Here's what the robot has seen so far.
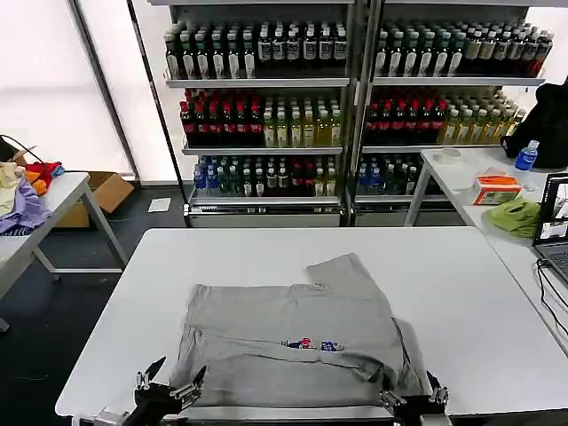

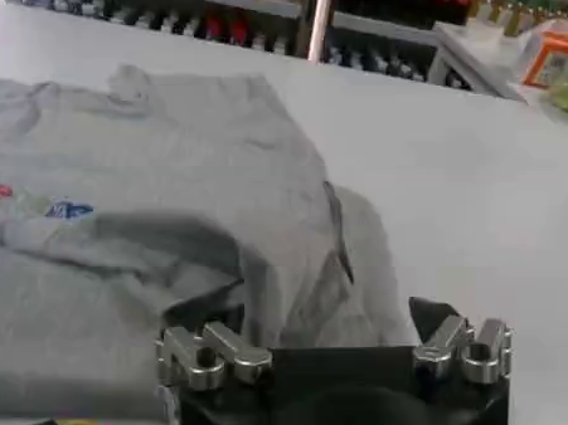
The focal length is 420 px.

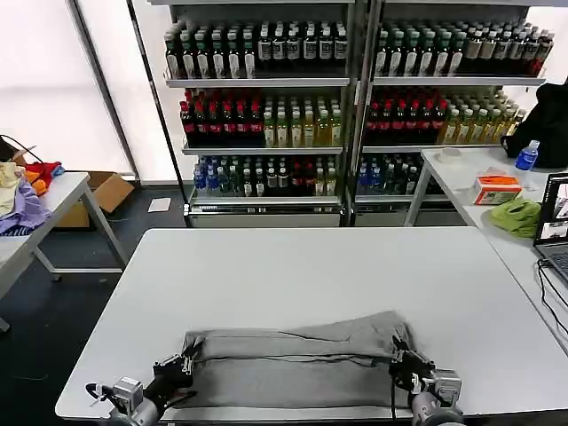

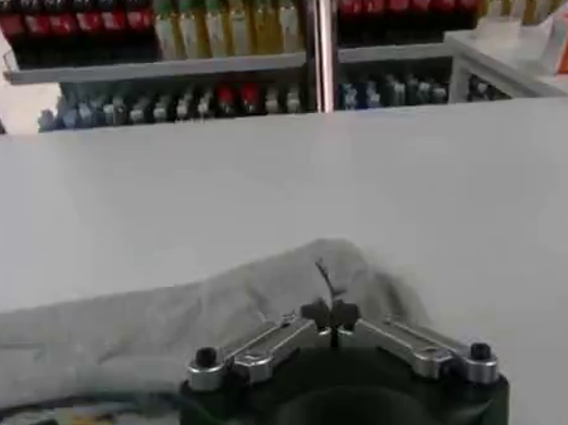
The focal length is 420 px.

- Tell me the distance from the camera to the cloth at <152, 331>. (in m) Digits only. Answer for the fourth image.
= 0.274
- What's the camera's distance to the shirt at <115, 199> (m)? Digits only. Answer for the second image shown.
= 0.313
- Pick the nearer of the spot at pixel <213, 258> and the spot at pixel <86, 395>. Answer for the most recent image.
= spot at pixel <86, 395>
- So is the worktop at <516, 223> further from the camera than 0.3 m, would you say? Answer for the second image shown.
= Yep.
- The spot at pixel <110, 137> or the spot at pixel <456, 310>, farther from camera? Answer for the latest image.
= spot at pixel <110, 137>
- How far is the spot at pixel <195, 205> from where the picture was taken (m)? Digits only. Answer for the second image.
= 0.320
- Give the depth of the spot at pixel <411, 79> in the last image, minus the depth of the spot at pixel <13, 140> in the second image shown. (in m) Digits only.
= 1.026
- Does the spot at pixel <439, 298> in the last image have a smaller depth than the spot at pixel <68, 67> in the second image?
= Yep.
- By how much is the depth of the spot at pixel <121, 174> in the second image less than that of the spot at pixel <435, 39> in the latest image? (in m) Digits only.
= 0.923
